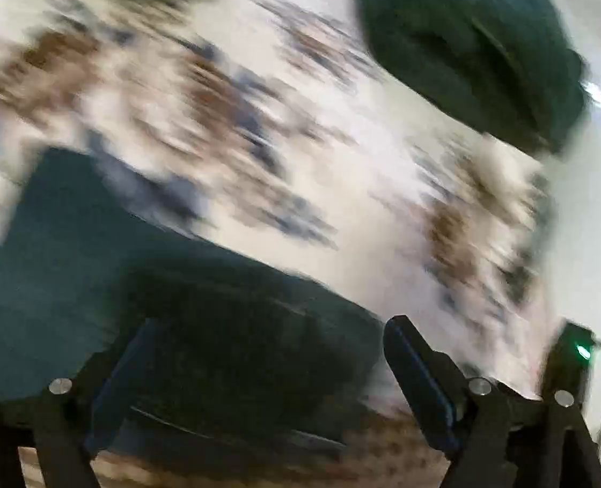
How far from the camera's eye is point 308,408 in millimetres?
275

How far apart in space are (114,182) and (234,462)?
26.5 centimetres

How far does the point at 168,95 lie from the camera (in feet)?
0.980

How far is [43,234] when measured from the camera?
0.209 metres

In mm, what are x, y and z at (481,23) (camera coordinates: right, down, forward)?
(307, -349, 379)

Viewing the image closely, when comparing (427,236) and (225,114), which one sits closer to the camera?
(225,114)

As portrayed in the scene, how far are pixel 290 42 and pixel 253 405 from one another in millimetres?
473

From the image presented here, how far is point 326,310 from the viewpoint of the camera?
12.39 inches

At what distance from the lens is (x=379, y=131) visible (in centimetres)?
43.9

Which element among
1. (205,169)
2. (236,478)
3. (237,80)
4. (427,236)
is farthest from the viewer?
(427,236)

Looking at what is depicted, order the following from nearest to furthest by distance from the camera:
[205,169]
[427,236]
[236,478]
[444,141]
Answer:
1. [236,478]
2. [205,169]
3. [427,236]
4. [444,141]

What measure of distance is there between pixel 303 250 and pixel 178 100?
205mm

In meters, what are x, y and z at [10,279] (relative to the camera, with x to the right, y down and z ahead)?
(-0.231, 0.033, 0.184)

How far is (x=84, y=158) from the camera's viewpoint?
9.40 inches

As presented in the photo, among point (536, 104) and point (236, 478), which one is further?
point (536, 104)

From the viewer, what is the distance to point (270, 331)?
0.280 m

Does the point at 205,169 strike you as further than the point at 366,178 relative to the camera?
No

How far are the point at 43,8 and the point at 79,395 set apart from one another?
19.56 inches

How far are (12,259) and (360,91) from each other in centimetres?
48.9

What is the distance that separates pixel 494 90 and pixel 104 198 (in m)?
0.643

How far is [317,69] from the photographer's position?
1.395 ft

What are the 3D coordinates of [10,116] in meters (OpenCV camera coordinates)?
(-0.280, -0.122, 0.204)

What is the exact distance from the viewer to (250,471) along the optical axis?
23.2 centimetres
